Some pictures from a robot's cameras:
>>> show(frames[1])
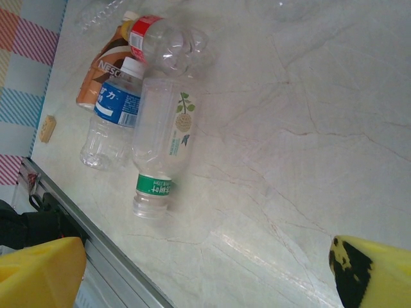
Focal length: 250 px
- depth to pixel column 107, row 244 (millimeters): 399
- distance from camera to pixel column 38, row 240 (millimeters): 444
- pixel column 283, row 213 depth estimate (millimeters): 233
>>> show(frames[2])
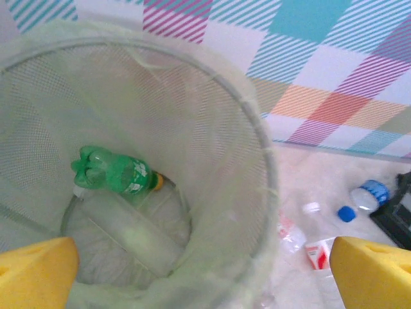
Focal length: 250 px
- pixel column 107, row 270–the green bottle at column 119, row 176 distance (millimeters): 160
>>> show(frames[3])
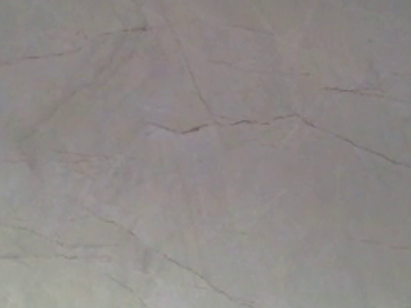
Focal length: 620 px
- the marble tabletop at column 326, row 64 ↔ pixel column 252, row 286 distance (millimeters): 99
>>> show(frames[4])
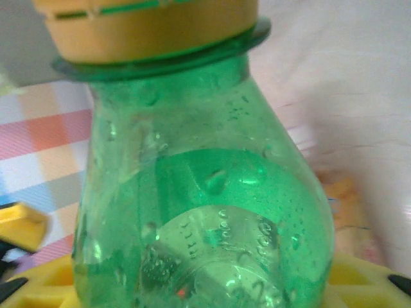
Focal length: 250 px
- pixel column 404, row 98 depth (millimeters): 163
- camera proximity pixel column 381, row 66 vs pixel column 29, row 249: pixel column 381, row 66
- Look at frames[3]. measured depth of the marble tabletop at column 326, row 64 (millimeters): 258
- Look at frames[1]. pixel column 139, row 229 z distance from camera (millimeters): 357
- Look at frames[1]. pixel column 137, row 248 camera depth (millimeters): 354
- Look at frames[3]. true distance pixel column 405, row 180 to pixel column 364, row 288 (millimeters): 46
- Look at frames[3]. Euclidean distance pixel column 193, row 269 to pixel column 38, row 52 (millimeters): 132
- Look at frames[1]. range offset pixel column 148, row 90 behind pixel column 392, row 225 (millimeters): 102
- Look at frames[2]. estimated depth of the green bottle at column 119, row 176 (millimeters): 381
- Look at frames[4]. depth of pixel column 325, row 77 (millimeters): 198
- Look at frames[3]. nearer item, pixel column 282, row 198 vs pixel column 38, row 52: pixel column 282, row 198
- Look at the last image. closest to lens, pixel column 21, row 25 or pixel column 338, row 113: pixel column 338, row 113
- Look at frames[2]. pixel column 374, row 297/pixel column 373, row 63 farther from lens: pixel column 373, row 63
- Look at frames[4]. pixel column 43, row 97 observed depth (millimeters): 686
